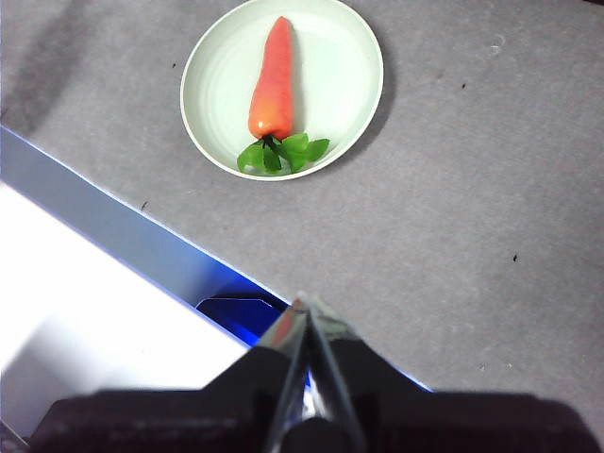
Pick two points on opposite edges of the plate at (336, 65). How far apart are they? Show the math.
Actual span ≈ 19.9 cm
Edge pixels: (180, 90), (381, 90)
Apparent span = 381 − 180 = 201 px
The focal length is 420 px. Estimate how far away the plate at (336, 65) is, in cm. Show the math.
Distance = focal length × actual span / apparent span = 420 × 19.9 / 201 = 41.6 cm
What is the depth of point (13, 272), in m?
0.428
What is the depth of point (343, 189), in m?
0.393
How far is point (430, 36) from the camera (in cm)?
41.4
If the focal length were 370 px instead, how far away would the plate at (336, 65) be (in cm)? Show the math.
Distance = focal length × actual span / apparent span = 370 × 19.9 / 201 = 36.6 cm
